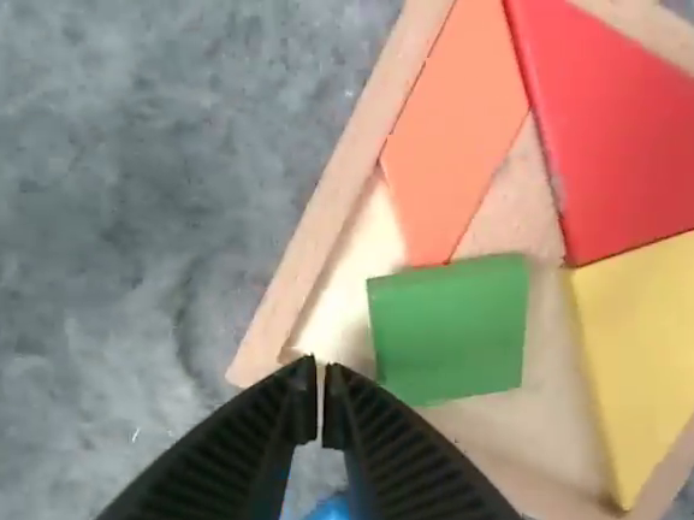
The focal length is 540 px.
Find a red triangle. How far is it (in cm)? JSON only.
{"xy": [614, 120], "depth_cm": 12.9}
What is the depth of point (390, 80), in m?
0.128
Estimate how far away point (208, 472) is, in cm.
9.0
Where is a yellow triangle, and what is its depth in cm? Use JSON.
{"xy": [662, 362], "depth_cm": 14.1}
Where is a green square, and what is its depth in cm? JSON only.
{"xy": [448, 326], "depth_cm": 13.5}
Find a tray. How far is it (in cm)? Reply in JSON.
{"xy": [331, 222], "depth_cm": 13.2}
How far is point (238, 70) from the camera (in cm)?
13.0
